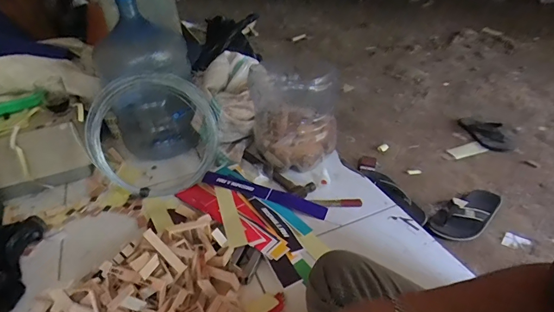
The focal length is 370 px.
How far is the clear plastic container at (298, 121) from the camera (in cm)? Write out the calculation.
Endpoints: (296, 58), (296, 171)
Real span ≈ 30.8 cm
Span in the image = 171 − 58 = 113 px
Distance = focal length × real span ÷ span in the image = 370 × 30.8 ÷ 113 = 100.8 cm
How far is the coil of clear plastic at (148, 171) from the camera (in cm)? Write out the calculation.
Endpoints: (84, 135), (218, 135)
Real span ≈ 36.7 cm
Span in the image = 218 − 84 = 134 px
Distance = focal length × real span ÷ span in the image = 370 × 36.7 ÷ 134 = 101.3 cm
